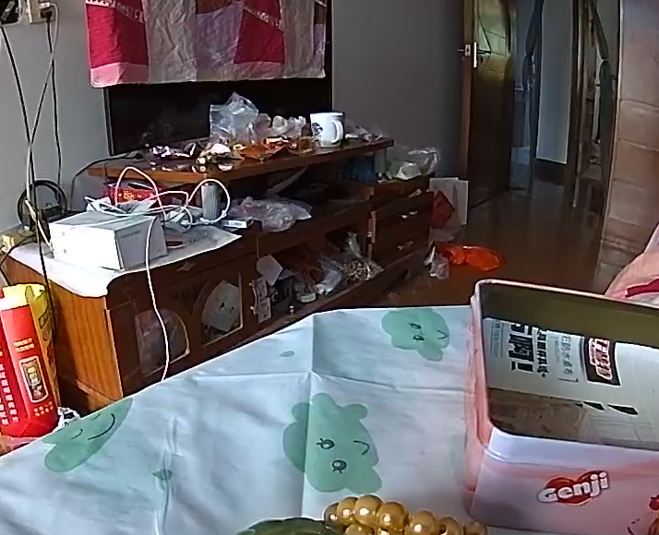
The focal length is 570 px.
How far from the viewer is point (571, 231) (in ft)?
10.510

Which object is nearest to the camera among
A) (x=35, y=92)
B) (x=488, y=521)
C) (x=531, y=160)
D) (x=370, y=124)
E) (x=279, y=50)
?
(x=488, y=521)

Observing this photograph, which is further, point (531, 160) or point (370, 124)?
point (531, 160)

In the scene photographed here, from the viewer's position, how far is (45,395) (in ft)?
3.751

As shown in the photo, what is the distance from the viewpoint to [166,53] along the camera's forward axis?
1.358 meters

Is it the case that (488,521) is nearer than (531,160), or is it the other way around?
(488,521)

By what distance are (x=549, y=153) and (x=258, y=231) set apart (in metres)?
3.272

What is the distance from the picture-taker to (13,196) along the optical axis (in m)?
1.264

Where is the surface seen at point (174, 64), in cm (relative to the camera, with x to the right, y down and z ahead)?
(-38.4, -55.1, 139.2)

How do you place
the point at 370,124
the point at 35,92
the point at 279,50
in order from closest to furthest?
1. the point at 35,92
2. the point at 279,50
3. the point at 370,124

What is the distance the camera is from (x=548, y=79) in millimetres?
3818

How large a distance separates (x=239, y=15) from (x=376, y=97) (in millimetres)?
990

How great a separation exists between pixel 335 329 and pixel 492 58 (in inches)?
131.79

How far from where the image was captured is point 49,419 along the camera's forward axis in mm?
1151

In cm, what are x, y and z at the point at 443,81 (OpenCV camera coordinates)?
(61.1, -101.3, 289.4)

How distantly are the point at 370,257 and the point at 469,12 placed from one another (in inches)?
75.39

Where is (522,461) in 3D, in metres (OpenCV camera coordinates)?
(0.077, 0.072, 0.203)

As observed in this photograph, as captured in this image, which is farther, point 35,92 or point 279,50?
point 279,50

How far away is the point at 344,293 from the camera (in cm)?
171.9

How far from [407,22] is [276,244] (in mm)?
1647

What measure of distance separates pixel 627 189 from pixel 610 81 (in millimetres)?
1095

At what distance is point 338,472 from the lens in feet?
0.798

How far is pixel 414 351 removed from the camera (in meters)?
0.340
